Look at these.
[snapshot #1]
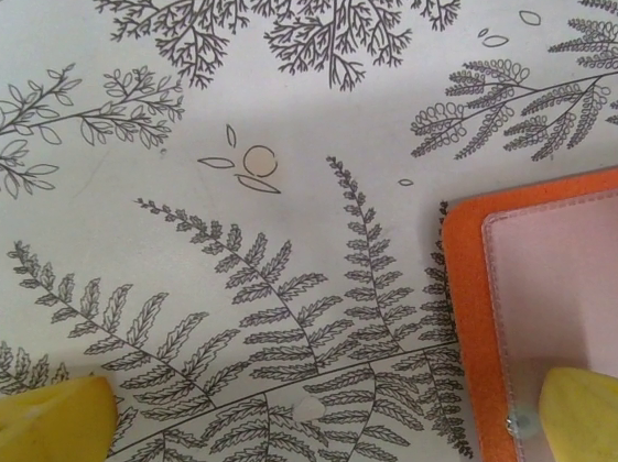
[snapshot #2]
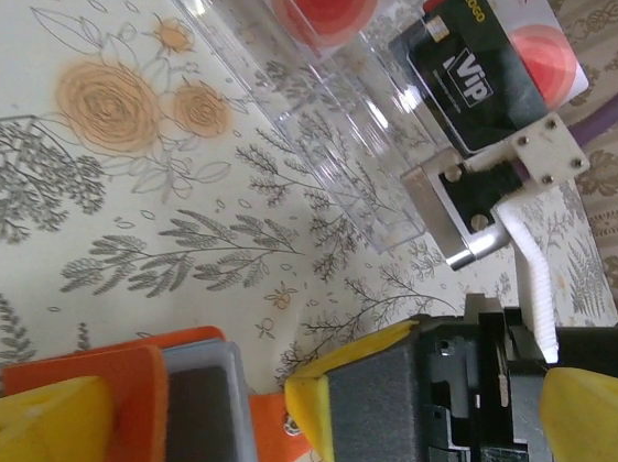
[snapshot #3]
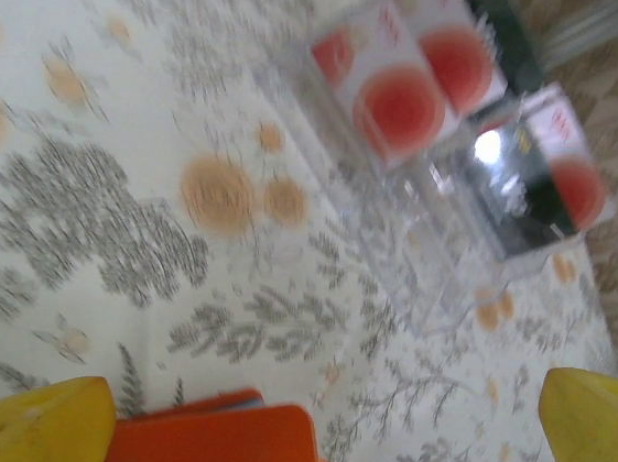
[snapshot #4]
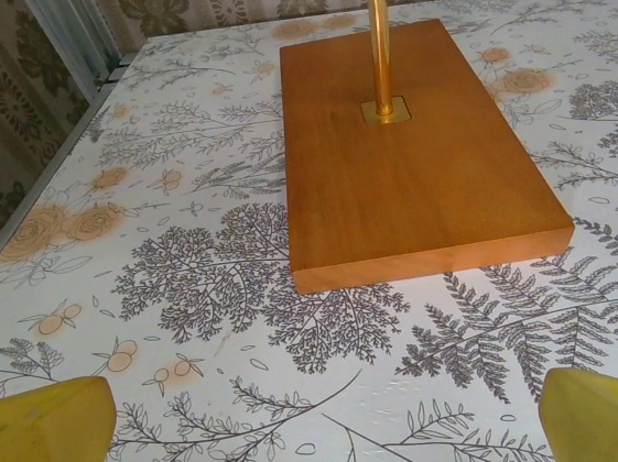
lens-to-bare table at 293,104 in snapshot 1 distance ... 9.7 cm
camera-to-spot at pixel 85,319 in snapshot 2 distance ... 14.9 cm
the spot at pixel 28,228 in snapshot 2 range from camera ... 14.6 cm
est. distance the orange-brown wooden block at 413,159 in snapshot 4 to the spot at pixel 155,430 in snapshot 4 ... 16.8 cm
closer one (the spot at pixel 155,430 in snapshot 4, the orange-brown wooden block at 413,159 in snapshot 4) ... The spot at pixel 155,430 in snapshot 4
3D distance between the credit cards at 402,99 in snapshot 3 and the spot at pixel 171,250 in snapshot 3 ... 15.8 cm
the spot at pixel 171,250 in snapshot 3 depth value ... 18.9 cm
